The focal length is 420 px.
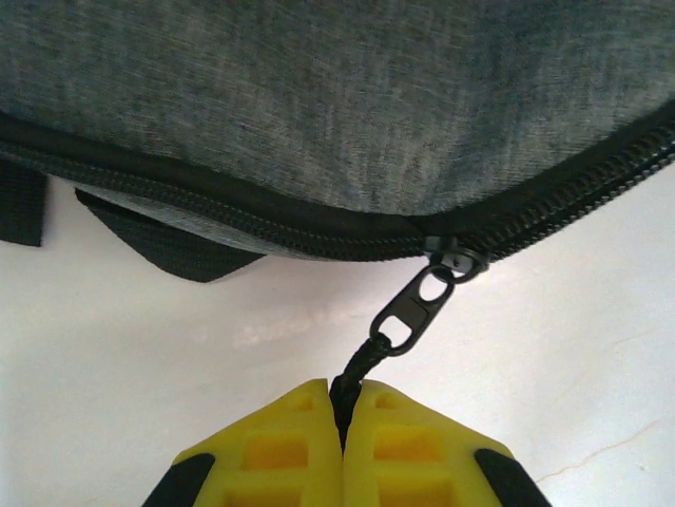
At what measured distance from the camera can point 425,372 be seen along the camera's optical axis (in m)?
0.18

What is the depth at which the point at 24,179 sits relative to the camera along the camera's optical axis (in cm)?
12.9

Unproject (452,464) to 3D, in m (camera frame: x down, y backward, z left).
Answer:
(0.031, -0.060, -0.017)

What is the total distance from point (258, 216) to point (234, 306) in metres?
0.07

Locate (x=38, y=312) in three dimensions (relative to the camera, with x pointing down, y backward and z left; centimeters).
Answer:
(2.1, -14.5, 10.6)

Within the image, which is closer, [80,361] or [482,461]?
[482,461]

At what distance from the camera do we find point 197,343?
0.16 meters

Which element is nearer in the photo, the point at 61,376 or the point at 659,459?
the point at 61,376

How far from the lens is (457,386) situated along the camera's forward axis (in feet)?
0.62

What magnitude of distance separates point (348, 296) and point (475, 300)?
56 mm

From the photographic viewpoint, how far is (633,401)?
21.5cm

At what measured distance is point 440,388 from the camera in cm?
18.9

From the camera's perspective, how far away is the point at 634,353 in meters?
0.20

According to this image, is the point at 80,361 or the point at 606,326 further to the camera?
the point at 606,326

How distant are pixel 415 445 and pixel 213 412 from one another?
0.404ft

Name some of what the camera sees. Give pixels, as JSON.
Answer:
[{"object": "zip pull cord", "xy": [355, 372]}]

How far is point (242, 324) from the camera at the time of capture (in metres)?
0.16

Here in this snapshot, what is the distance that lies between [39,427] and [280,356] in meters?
0.10
